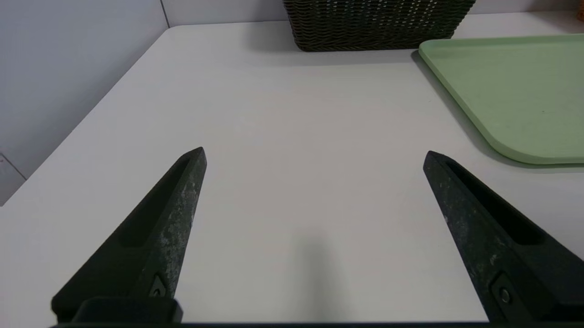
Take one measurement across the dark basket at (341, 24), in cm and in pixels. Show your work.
Physical size ≈ 23.7 cm
Edge pixels: (291, 25), (457, 25)
Apparent size = 457 - 291 = 166 px
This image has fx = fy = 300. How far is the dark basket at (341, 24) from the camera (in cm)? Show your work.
Depth = focal length × physical size / apparent size = 300 × 23.7 / 166 = 42.8 cm
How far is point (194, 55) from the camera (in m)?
0.460
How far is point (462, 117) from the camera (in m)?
0.305
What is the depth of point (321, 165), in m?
0.260
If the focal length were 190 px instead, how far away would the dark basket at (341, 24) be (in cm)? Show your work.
Depth = focal length × physical size / apparent size = 190 × 23.7 / 166 = 27.1 cm
